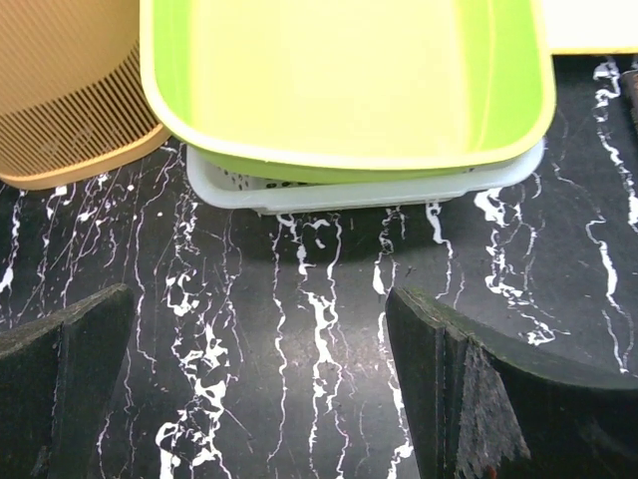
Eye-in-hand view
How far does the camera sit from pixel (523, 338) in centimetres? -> 37.5 cm
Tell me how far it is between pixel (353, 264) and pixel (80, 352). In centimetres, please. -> 31.5 cm
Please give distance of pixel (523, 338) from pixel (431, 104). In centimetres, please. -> 21.3 cm
